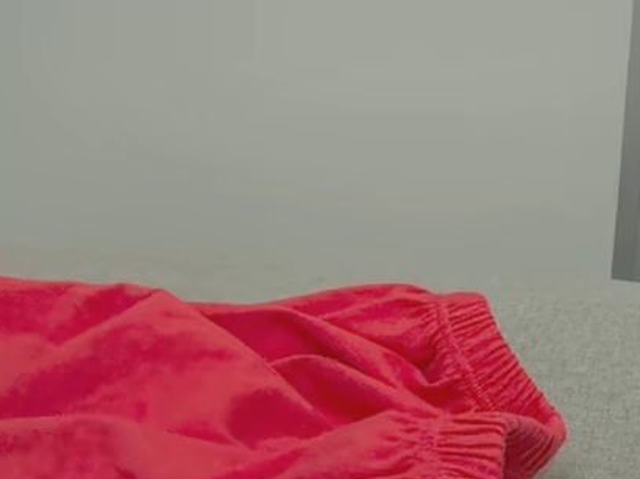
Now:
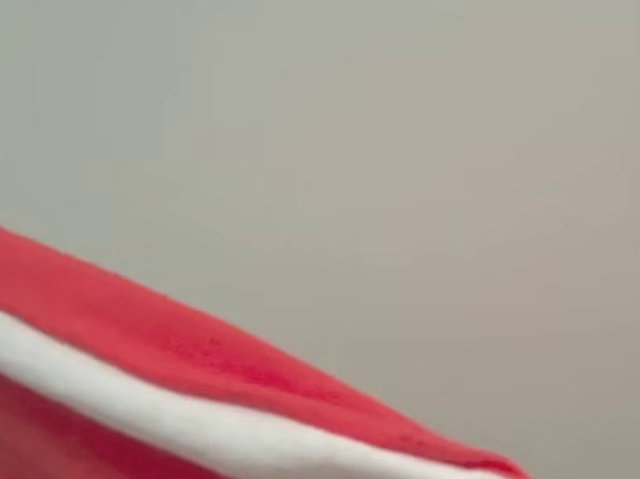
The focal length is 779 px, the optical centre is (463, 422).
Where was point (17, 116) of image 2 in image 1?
out of view
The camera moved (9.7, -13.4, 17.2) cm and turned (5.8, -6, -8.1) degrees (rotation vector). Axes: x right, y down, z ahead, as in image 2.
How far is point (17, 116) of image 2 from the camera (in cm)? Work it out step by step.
Same point in image 1: out of view, so can't triangulate
Depth ~ 53.3 cm
